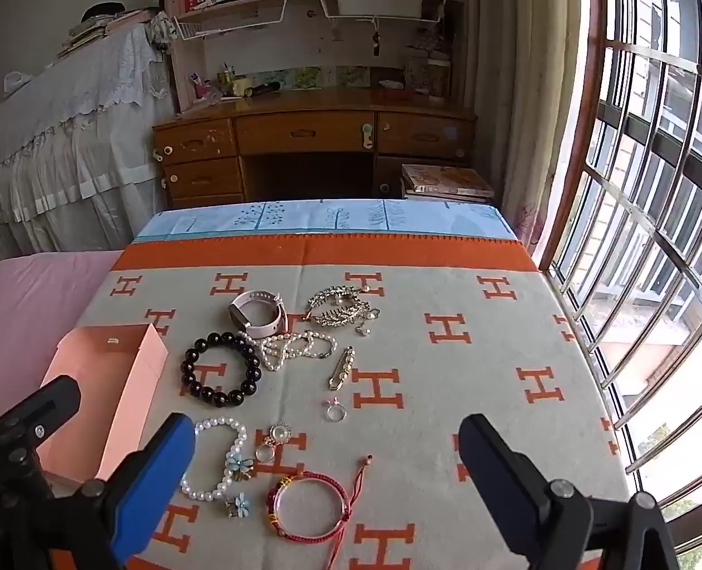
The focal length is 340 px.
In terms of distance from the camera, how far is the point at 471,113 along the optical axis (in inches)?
40.97

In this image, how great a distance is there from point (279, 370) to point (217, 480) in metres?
0.12

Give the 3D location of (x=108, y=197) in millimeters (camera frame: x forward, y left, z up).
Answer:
(1133, 1003, 399)

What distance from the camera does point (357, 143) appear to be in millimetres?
1100

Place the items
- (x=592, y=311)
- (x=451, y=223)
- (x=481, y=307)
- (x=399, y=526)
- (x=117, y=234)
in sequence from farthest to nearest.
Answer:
(x=117, y=234) > (x=592, y=311) > (x=451, y=223) > (x=481, y=307) > (x=399, y=526)

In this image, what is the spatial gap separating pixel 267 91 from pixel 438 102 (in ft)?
2.50

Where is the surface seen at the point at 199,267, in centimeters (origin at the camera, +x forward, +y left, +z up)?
(45.0, 21.3, 2.9)

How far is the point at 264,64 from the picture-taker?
4.419ft

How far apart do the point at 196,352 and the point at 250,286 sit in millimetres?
120

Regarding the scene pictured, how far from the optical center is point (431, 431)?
27.1 centimetres

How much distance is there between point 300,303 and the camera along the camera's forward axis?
39.3 cm

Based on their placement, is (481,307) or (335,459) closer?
(335,459)

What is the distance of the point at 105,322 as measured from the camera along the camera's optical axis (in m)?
0.37

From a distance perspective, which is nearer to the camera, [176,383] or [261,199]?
[176,383]

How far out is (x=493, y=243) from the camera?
494mm

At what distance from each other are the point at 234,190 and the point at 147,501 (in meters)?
1.31

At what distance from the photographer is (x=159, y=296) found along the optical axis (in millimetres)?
404

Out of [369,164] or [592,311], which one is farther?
[369,164]

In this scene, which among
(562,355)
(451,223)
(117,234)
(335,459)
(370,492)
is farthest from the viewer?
(117,234)

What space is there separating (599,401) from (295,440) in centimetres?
32.1

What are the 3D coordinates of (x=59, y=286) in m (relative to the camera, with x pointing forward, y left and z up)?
(0.624, 0.728, 0.020)

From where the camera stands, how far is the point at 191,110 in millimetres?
1194

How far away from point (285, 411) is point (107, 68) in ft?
5.04
